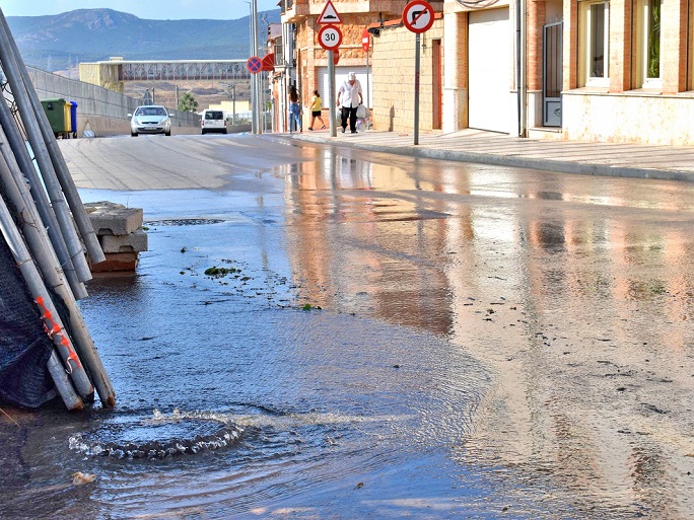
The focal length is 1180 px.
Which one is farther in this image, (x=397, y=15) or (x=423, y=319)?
(x=397, y=15)

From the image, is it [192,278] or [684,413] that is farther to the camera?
[192,278]

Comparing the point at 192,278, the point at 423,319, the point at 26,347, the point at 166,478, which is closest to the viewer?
the point at 166,478

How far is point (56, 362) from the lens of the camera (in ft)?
17.0

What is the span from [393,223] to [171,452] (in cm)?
767

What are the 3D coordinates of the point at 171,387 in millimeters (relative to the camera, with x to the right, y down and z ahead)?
(-839, 613, 5640)

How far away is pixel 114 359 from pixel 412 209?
7.46 metres

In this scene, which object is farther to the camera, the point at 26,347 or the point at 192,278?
the point at 192,278

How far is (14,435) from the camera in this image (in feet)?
15.9

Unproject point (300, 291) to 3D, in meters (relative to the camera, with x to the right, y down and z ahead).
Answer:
(-0.33, 0.22, 8.30)

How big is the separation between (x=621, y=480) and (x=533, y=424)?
0.78 metres

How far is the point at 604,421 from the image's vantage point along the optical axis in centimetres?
496

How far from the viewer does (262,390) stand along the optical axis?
558 centimetres

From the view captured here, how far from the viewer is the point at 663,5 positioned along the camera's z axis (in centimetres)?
2280

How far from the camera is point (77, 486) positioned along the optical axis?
426 cm

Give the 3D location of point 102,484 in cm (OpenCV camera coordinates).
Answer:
(-89, 82, 429)

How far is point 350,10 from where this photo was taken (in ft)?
164

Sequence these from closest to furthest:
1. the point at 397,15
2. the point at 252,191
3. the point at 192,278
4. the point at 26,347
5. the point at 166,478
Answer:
the point at 166,478 < the point at 26,347 < the point at 192,278 < the point at 252,191 < the point at 397,15

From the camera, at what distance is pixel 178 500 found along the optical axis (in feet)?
13.5

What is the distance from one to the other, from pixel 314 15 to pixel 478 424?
5204cm

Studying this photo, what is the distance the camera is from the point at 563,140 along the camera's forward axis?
2625cm

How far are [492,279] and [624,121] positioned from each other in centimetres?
1641

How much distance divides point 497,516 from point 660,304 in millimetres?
3949
